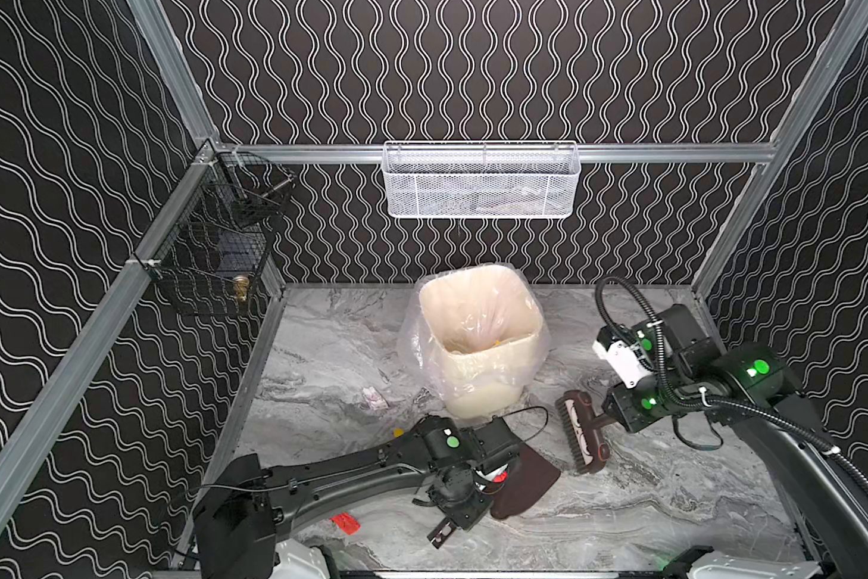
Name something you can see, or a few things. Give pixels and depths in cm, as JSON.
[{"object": "cream trash bin", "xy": [484, 323], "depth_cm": 95.0}, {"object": "clear plastic bin liner", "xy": [477, 335], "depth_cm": 96.1}, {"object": "pink white scrap near bin", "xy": [375, 399], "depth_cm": 99.7}, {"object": "small brass bell", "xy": [242, 283], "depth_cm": 82.9}]
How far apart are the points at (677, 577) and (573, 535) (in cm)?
19.7
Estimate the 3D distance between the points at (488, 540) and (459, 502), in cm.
23.1
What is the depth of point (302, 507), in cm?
43.7
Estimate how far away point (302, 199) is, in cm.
106.7
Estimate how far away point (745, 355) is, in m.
0.458
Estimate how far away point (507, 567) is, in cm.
79.6
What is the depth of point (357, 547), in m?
0.819
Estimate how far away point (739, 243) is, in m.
1.108
